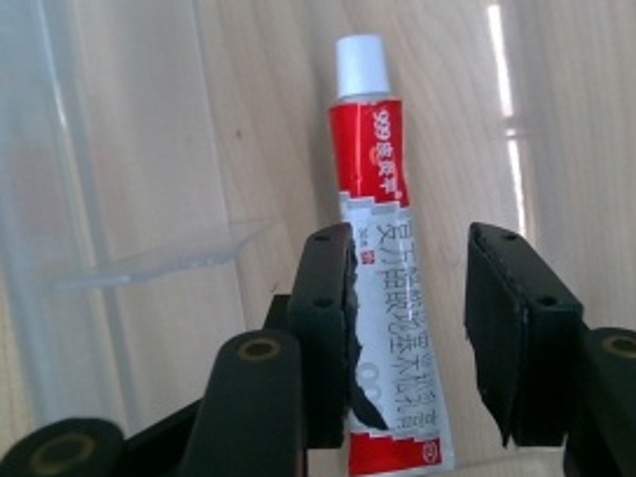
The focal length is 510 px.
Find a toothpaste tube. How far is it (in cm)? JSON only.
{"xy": [398, 433], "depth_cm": 12.1}
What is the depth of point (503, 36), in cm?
15.6
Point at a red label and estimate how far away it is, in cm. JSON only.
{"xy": [368, 122], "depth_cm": 13.2}
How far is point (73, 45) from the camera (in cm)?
14.6
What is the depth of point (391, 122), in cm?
13.4
